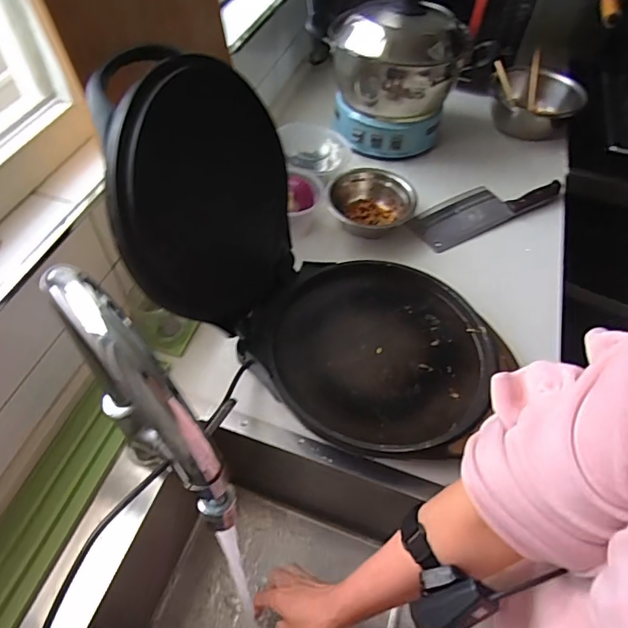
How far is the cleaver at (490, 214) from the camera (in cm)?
85.9
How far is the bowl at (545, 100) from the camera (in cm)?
100.4
